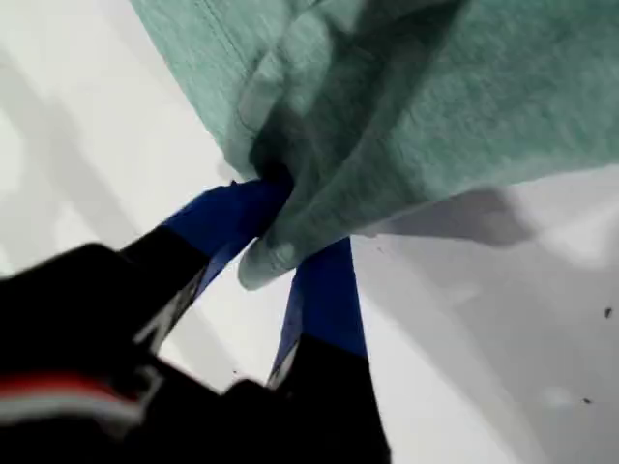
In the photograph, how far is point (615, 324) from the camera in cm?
13.2
